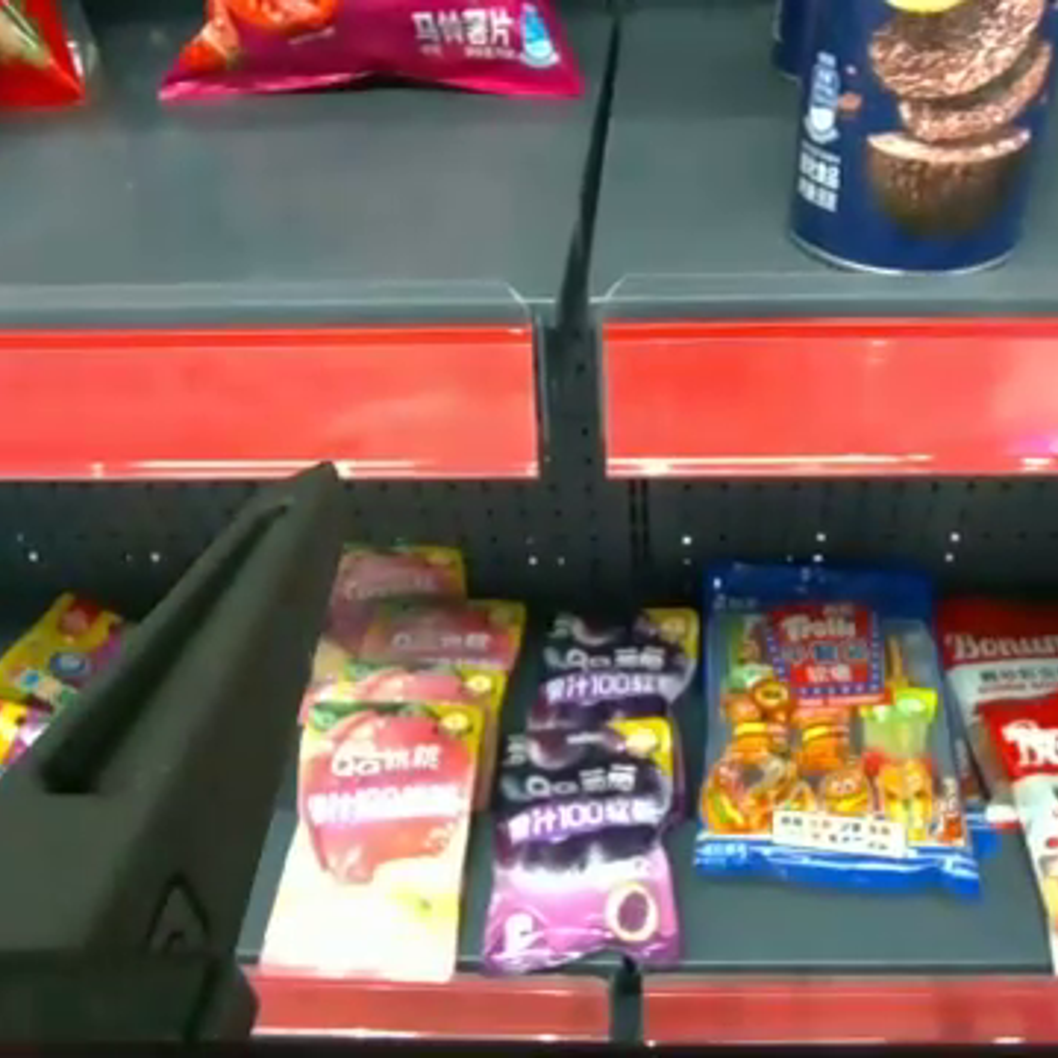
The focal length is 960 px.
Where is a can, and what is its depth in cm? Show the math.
Position in the image: (927, 69)
Edges: (799, 120), (1036, 142)
Size in pixels = √((1036 − 799)² + (142 − 120)²) = 238 px
Actual size ≈ 5.9 cm
Depth = focal length × actual size / size in pixels = 960 × 5.9 / 238 = 23.8 cm
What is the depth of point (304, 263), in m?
0.264
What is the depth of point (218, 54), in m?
0.371
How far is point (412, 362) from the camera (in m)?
0.244
